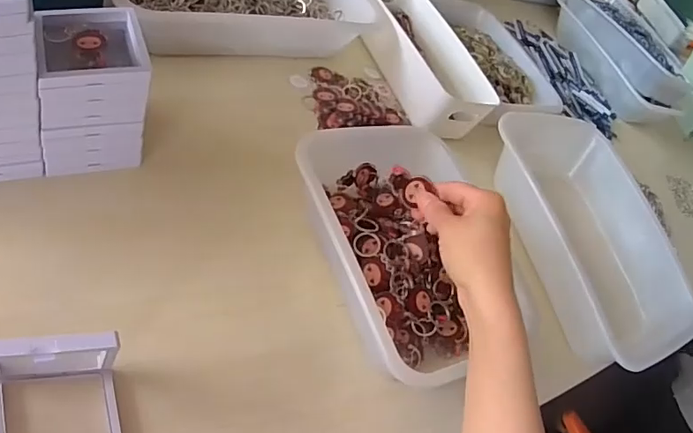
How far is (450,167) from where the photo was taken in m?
0.557

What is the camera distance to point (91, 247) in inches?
16.16

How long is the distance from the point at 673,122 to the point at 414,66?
880 mm

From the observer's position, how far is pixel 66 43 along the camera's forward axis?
0.378 metres

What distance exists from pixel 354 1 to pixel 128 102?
0.380 m

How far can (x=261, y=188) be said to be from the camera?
51.0cm

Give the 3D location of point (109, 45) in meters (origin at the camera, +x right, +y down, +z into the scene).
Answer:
(-0.190, -0.144, 0.401)

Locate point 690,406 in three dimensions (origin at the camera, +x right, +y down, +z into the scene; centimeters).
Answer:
(58.6, 29.9, 72.8)

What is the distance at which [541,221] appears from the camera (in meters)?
0.568

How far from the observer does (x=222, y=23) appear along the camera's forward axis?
0.575 metres

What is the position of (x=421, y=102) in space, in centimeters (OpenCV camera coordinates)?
(9.0, -13.3, 62.9)

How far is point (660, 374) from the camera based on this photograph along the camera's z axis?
0.801 metres

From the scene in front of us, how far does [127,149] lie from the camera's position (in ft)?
1.454

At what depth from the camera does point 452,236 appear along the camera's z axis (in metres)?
0.406

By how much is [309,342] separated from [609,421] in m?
0.719
